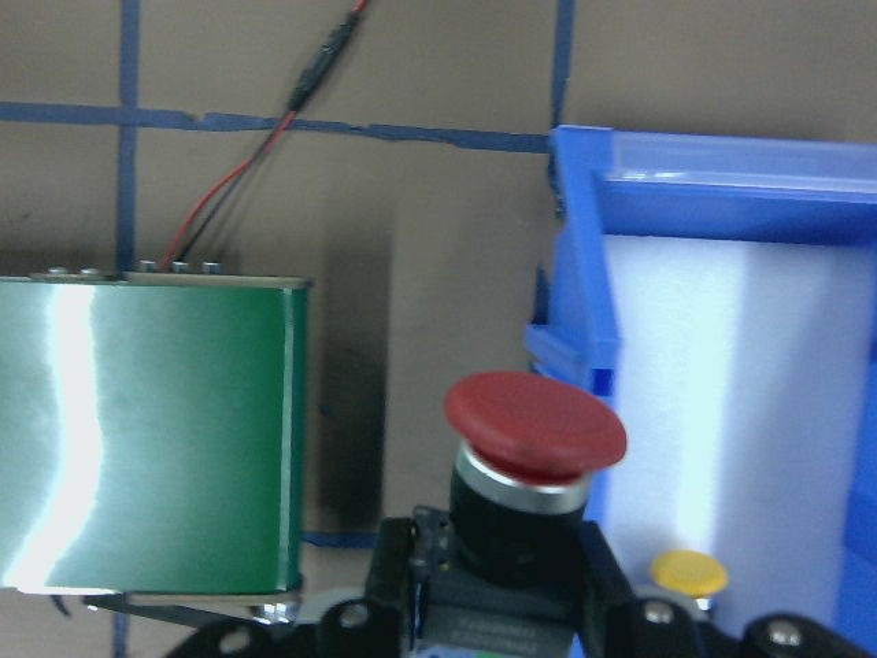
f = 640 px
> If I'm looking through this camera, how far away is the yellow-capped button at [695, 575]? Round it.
35 cm.
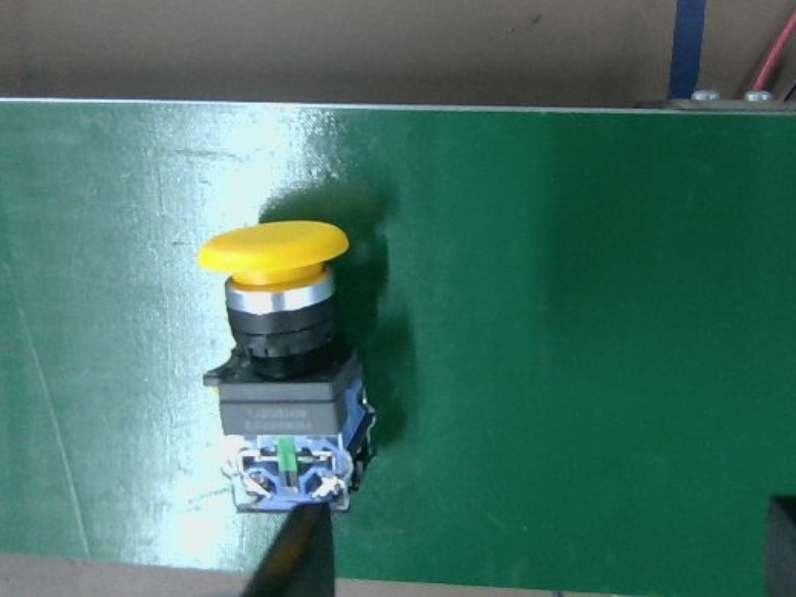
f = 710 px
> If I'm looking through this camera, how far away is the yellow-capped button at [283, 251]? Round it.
18 cm.
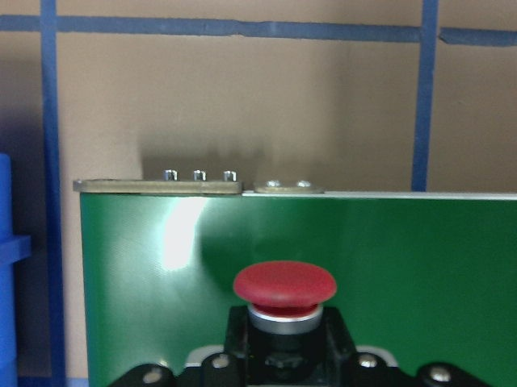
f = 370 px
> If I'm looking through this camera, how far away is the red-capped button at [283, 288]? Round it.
13 cm.
